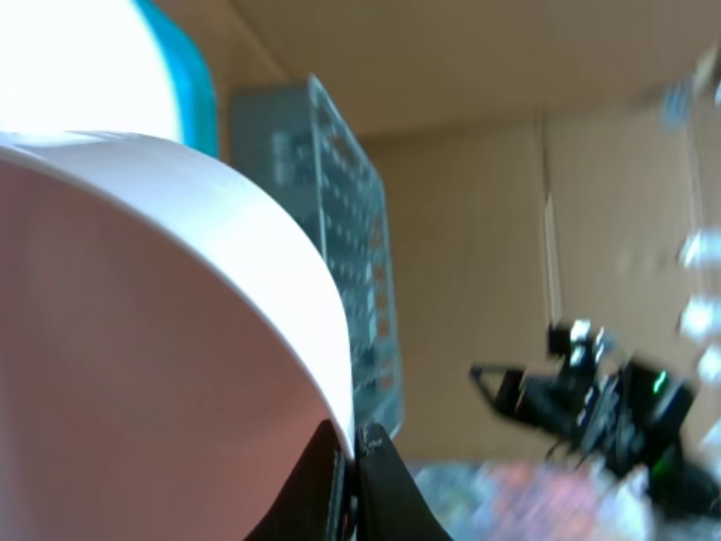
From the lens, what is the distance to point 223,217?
0.08 meters

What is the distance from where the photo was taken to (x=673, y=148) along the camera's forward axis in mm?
1121

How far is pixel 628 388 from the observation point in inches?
21.34

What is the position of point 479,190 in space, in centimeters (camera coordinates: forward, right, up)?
(118.2, 28.7, 19.4)

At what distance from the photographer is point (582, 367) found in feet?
1.73

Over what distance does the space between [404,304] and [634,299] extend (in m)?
0.52

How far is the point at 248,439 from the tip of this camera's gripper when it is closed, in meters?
0.05

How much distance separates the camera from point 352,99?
3.154 ft

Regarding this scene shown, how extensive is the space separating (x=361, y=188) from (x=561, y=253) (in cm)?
55.8

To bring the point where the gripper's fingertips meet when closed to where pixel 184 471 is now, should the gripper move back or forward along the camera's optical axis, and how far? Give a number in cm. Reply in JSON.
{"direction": "forward", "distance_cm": 4.1}

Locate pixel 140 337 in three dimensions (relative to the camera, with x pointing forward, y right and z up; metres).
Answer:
(0.141, -0.064, -0.019)

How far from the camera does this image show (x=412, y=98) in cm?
98.2

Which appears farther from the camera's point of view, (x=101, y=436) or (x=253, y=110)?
(x=253, y=110)

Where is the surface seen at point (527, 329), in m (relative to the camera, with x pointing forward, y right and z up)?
(1.135, 0.387, -0.137)

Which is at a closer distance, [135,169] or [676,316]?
[135,169]

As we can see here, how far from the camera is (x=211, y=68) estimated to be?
1.731 feet

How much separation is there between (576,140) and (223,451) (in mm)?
1211

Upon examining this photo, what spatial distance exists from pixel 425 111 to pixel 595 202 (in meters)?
0.45

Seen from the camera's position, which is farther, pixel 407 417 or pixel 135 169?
pixel 407 417

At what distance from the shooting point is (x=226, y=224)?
0.272 feet

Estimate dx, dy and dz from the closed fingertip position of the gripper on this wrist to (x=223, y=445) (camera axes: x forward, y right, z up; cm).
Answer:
(4.4, -3.7, -1.6)

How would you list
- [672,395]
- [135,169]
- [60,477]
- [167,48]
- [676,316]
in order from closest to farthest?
[135,169]
[60,477]
[167,48]
[672,395]
[676,316]

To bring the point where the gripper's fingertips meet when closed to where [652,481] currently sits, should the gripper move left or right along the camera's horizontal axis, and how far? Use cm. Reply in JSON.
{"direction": "right", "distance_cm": 31.7}

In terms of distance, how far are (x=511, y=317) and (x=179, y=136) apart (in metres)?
0.90

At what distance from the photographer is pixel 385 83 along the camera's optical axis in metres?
0.90

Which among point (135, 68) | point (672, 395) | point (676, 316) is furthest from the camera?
point (676, 316)

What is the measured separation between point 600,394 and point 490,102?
72.7 centimetres
